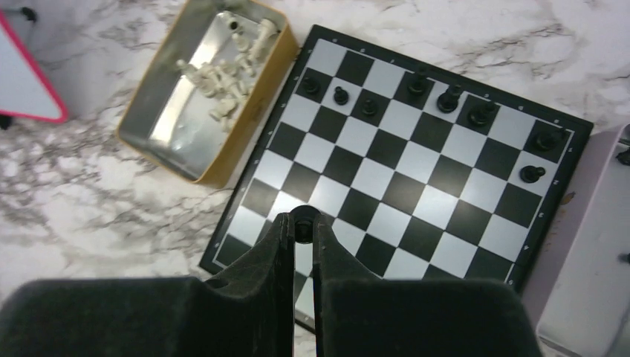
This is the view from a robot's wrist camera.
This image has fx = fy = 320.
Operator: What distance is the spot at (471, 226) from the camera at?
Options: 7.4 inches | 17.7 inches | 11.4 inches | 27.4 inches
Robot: 11.4 inches
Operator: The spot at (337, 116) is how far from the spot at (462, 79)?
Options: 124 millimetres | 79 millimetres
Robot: 124 millimetres
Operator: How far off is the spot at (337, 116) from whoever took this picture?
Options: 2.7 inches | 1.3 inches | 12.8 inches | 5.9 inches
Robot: 12.8 inches
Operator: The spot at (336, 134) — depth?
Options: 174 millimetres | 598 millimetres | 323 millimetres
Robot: 323 millimetres
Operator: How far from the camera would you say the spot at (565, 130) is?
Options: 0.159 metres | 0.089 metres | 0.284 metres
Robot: 0.284 metres
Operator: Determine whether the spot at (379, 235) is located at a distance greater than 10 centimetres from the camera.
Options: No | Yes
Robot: Yes
